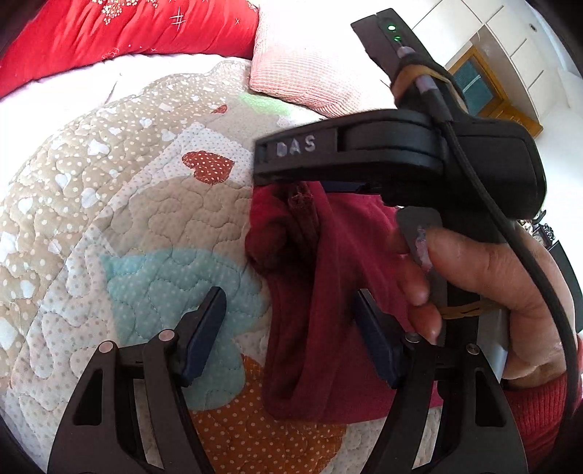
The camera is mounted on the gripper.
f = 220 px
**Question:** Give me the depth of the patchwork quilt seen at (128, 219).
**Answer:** 10.7 cm

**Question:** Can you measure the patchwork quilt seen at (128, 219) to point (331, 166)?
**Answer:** 11.5 cm

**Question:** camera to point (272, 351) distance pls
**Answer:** 10.9 cm

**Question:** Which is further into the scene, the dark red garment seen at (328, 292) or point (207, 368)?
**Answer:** the dark red garment seen at (328, 292)

